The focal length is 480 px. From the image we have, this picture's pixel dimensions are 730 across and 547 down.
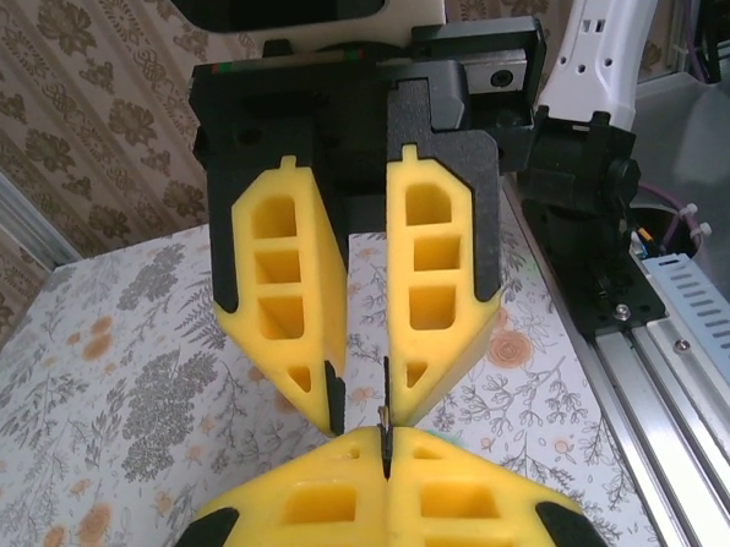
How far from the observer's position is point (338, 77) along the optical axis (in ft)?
0.399

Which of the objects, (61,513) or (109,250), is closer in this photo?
(61,513)

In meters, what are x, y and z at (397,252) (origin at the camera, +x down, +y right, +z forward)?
(-0.005, 0.008, 0.110)

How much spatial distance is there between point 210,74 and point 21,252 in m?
0.836

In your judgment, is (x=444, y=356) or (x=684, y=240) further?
(x=684, y=240)

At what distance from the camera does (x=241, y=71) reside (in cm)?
12.6

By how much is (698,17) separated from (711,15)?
0.012 metres

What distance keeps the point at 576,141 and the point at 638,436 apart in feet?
0.729

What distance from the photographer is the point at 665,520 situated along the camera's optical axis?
0.292m

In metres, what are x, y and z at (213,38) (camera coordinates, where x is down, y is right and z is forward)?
(-0.300, -0.193, 0.612)

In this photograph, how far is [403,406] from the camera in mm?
105

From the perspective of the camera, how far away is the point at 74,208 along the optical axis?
0.786 meters

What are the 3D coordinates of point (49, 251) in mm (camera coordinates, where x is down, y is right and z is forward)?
(-37, -530, 810)

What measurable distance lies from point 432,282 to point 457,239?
12mm

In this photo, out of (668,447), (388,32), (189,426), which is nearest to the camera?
(388,32)

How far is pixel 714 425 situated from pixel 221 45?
65.6cm

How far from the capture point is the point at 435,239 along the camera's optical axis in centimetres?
11.0

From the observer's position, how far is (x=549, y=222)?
424 millimetres

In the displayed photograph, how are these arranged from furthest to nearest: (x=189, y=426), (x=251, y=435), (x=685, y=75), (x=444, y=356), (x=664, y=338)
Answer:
(x=685, y=75)
(x=189, y=426)
(x=251, y=435)
(x=664, y=338)
(x=444, y=356)

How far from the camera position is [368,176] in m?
0.149

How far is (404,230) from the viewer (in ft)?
0.363

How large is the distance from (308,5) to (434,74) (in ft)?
0.115

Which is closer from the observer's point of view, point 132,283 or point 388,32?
point 388,32
